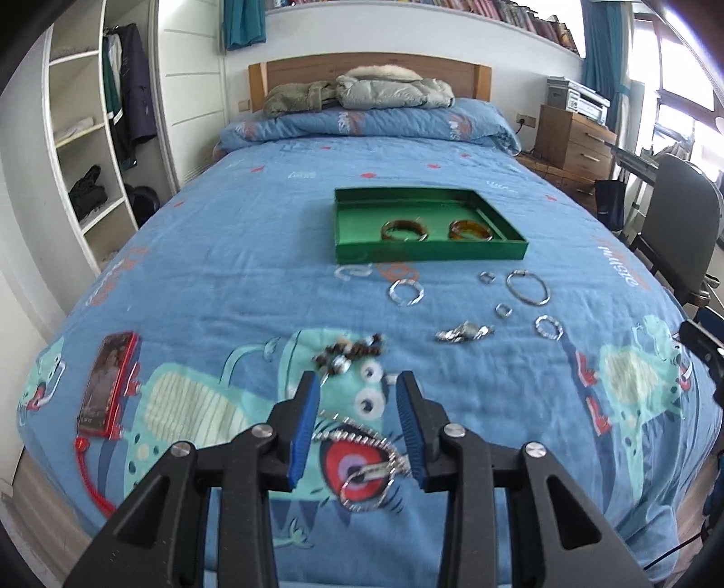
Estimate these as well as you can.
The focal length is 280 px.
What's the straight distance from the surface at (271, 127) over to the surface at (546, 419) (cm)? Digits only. 145.7
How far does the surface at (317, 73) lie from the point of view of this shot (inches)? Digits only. 50.0
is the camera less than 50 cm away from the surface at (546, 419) yes
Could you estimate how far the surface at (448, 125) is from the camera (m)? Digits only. 1.110
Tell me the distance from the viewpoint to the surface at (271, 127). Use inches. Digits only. 43.5
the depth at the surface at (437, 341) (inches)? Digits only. 11.3
